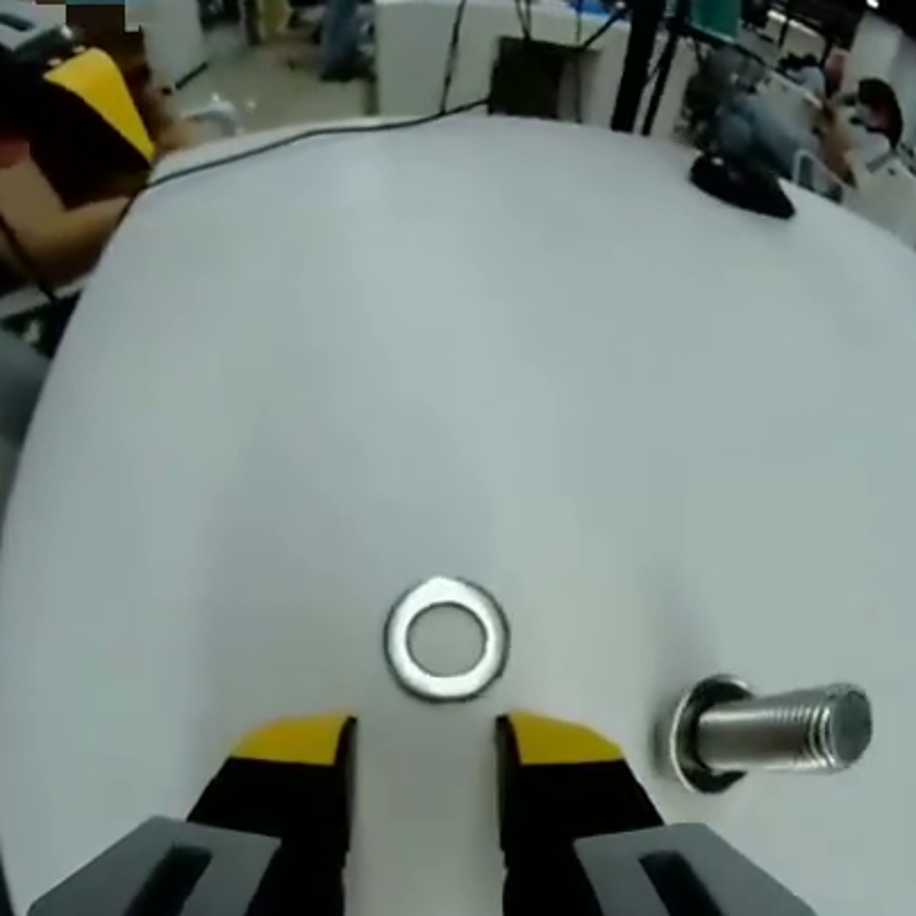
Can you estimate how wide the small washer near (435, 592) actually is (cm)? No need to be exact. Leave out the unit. 4
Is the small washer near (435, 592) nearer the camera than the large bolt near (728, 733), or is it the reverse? large bolt
